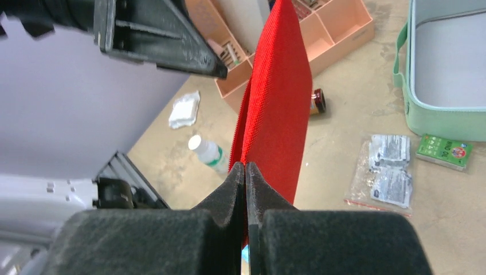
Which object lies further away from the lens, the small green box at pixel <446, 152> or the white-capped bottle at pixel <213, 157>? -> white-capped bottle
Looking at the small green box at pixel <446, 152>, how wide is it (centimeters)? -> 3.6
